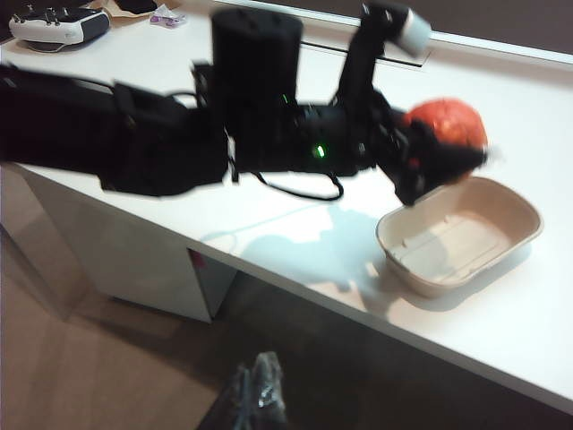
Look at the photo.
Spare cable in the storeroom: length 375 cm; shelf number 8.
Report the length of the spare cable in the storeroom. The spare cable in the storeroom is 375 cm long.
Between the point at [157, 413] and the lunchbox at [460, 235], how far is it (cm)? Tell me briefly. Around 91.6 cm.
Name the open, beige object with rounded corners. An empty food container
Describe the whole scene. A black robot arm reaches in from the left, holding a rounded red-orange object in its gripper near an open beige container on a white table. A white and grey device and a few small items sit at the far left end of the table. Below the table there is a white cabinet and a brownish floor.
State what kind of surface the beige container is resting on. A white tabletop
